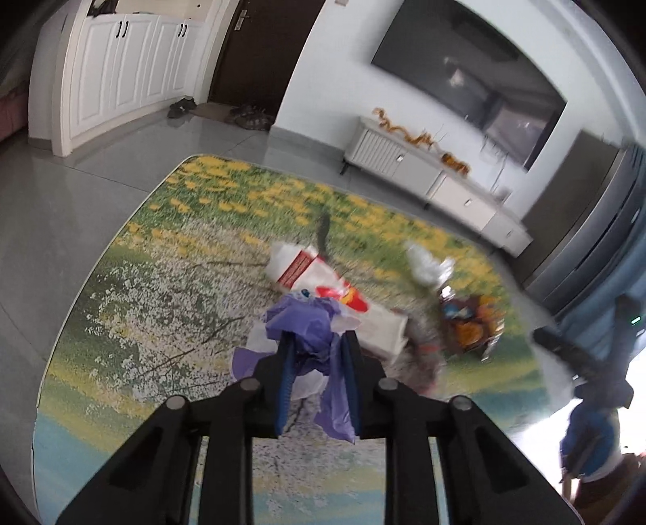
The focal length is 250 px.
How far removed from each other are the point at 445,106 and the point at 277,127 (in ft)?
4.231

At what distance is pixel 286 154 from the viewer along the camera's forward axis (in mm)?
1535

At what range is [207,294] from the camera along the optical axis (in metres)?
0.176

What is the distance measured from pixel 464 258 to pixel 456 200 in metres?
1.481

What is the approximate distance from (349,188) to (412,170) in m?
0.467

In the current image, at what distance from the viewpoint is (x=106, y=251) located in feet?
0.515

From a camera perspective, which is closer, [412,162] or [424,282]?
[424,282]

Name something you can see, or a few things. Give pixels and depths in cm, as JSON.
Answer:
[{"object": "crumpled purple bag", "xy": [311, 327], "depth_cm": 10.8}]

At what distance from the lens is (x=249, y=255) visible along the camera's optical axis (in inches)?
8.61

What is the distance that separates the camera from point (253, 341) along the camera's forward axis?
16.6cm

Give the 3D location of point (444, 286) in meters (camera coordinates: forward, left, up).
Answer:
(0.268, -0.149, -0.017)

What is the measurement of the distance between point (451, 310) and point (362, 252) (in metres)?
0.124

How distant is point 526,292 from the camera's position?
5.472 feet

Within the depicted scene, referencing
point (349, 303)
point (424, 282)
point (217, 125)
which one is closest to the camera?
point (349, 303)

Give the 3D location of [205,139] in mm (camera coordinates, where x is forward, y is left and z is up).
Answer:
(1349, 759, 881)

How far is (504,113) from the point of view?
119.7cm

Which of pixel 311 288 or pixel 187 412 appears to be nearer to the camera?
pixel 187 412

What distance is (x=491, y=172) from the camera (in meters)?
1.601
